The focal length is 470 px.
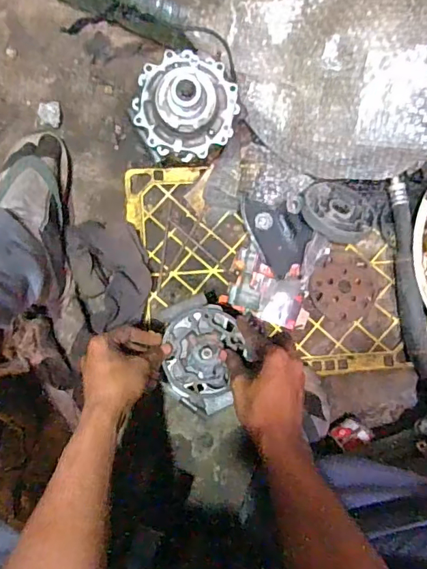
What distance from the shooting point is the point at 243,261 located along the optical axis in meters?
0.71

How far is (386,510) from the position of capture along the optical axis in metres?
0.50

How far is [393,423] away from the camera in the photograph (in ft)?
2.31

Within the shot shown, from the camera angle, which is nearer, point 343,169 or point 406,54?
point 406,54

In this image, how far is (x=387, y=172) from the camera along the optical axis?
0.67 meters

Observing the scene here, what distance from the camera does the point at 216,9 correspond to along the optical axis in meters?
0.65

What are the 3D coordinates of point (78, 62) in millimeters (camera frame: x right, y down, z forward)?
(-206, -338, 722)

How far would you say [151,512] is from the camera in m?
0.66

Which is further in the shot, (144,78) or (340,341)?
(340,341)

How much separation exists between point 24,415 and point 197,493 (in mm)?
268

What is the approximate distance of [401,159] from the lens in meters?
0.65

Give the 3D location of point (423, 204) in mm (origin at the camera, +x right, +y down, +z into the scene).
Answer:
(301, -114, 677)

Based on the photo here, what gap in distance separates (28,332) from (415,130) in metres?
0.54

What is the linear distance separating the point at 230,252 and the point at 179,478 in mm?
339

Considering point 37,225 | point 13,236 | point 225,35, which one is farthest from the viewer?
point 225,35

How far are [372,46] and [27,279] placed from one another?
1.619ft

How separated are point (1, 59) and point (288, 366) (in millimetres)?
623

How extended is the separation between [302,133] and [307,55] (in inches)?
3.76

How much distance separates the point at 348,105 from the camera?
59.6 centimetres

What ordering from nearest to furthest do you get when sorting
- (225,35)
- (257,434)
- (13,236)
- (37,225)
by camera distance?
1. (257,434)
2. (13,236)
3. (37,225)
4. (225,35)

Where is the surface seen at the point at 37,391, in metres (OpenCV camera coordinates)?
(-0.248, 0.152, 0.667)

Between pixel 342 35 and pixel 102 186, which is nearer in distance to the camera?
pixel 342 35

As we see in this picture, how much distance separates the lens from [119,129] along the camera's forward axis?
71.6 centimetres
